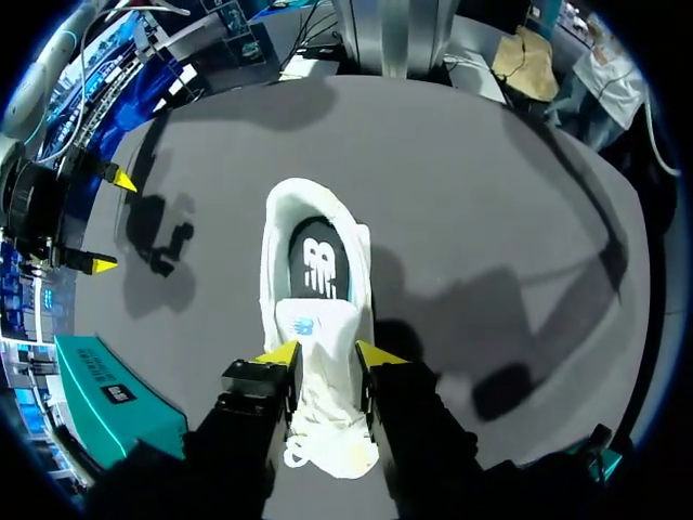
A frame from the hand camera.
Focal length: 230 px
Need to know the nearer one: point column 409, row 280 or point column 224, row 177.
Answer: point column 409, row 280
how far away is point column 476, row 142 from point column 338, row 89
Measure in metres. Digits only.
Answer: 0.23
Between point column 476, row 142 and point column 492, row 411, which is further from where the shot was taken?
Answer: point column 476, row 142
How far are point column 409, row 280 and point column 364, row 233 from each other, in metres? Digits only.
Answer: 0.07
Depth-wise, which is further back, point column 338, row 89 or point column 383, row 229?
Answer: point column 338, row 89
